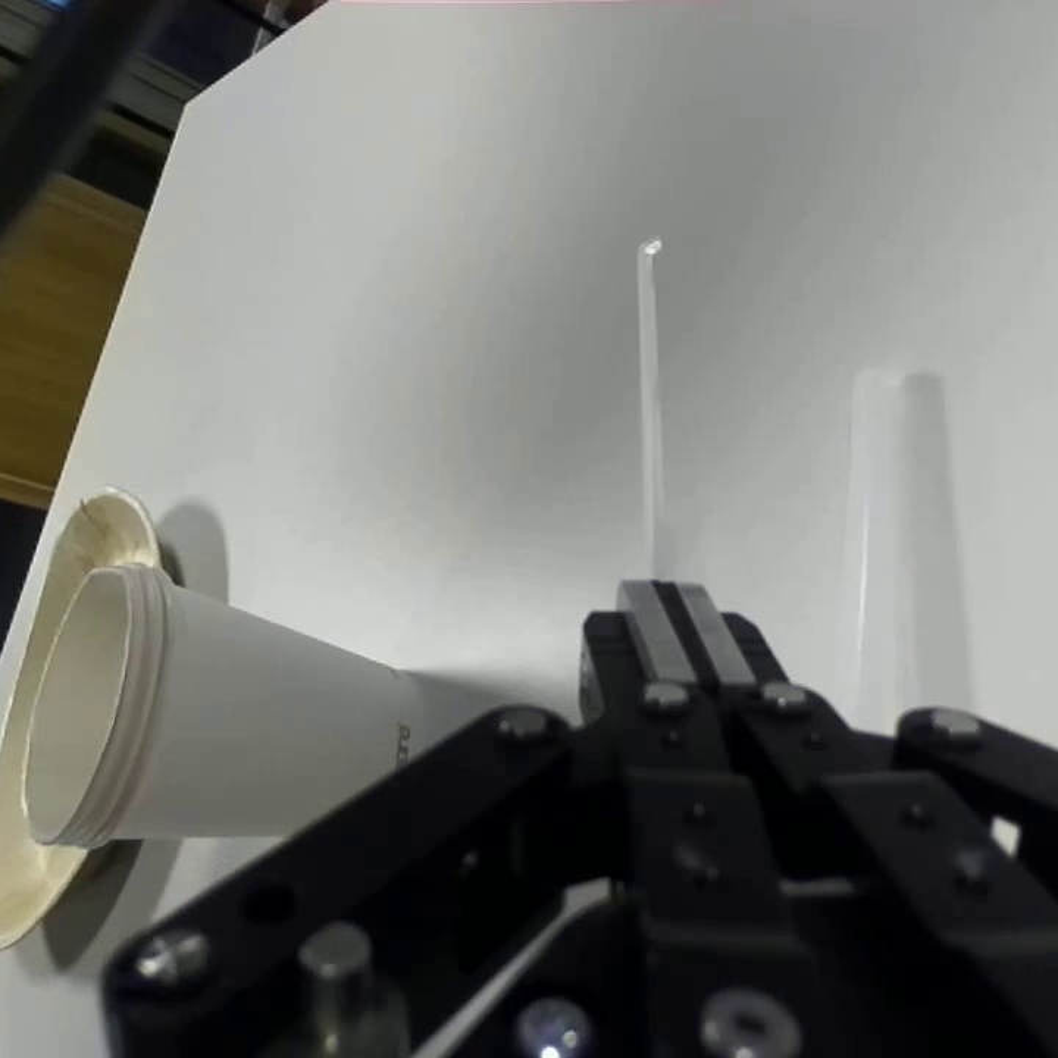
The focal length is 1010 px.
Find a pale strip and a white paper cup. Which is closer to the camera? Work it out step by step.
Pale strip: at (886, 544), depth ≈ 20.2 cm
White paper cup: at (263, 719), depth ≈ 27.2 cm
Comparison: 20.2 < 27.2
Closer to the camera: pale strip
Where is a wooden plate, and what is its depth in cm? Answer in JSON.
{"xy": [9, 866], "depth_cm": 56.8}
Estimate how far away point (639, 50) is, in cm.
32.1
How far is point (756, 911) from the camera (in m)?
0.08
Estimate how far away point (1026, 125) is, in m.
0.20
